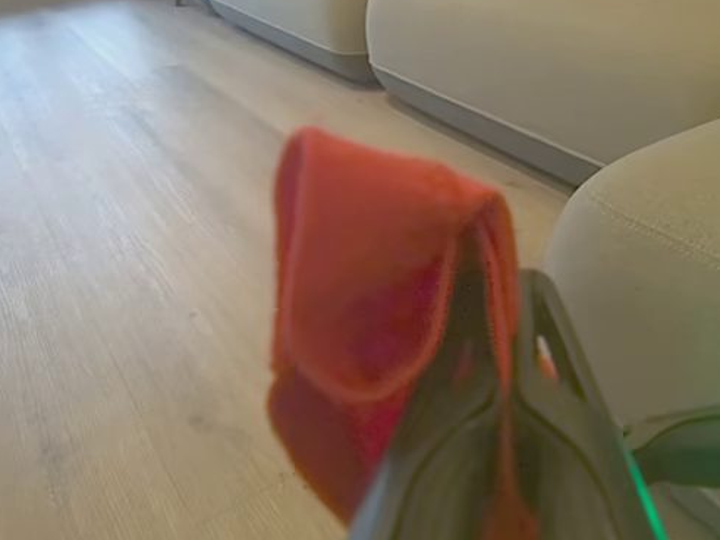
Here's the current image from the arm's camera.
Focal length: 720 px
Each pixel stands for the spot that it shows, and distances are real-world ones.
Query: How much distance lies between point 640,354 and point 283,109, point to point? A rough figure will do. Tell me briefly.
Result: Estimated: 151 centimetres.
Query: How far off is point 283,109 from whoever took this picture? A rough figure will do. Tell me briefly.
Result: 199 centimetres or so.
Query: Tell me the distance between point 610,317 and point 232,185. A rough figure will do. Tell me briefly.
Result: Estimated: 111 centimetres.
